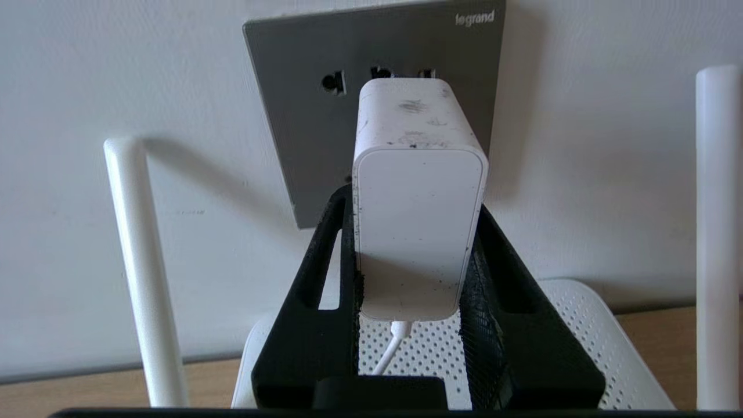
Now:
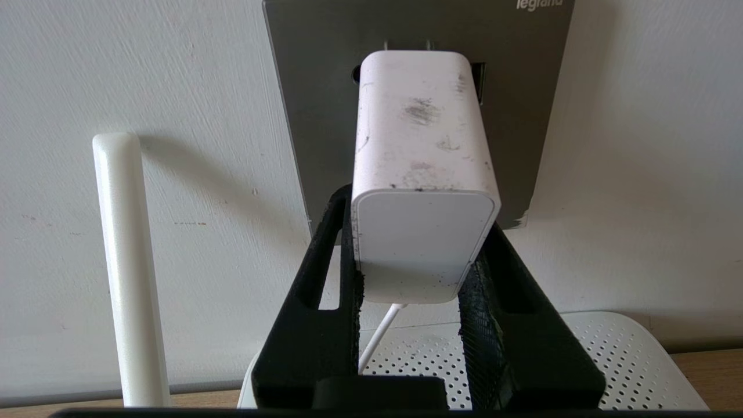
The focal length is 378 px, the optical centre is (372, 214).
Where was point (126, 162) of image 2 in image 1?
[133, 162]
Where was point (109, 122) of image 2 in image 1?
[116, 127]
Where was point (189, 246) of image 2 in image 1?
[190, 232]
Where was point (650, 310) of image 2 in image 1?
[602, 276]
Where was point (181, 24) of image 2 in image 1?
[175, 44]
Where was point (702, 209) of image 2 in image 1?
[636, 185]
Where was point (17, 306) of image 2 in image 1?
[39, 290]
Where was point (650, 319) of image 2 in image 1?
[603, 283]
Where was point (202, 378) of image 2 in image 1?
[206, 349]
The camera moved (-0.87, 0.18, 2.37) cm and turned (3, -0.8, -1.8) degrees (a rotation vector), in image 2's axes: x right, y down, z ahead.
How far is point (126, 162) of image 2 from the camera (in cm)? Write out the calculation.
In image 1: (133, 162)
Lens distortion: small
With the camera's turn undone = (133, 162) rotated by (-3, 0.8, 1.8) degrees = (143, 175)
Disparity in x = 143 - 126 = 17 px
Pixels from centre = 143 - 372 = -229 px
Depth = (focal length · move right - pixels from centre · move ahead) / disparity = (378 · (-0.87) - (-229) · 2.37) / 17 = (-328.86 - (-542.73)) / 17 = 213.87 / 17 = 12.6 cm
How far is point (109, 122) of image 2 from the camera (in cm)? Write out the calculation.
In image 1: (116, 127)
Lens distortion: small
With the camera's turn undone = (116, 127) rotated by (-3, 0.8, 1.8) degrees = (129, 141)
Disparity in x = 129 - 109 = 20 px
Pixels from centre = 129 - 372 = -243 px
Depth = (focal length · move right - pixels from centre · move ahead) / disparity = (378 · (-0.87) - (-243) · 2.37) / 20 = (-328.86 - (-575.91)) / 20 = 247.05 / 20 = 12.4 cm
